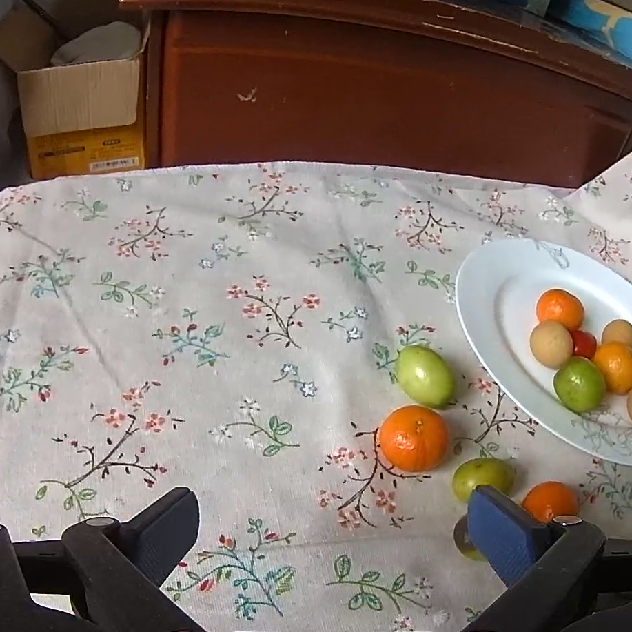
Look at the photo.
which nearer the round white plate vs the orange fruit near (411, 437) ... the orange fruit
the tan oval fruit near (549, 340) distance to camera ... 11 inches
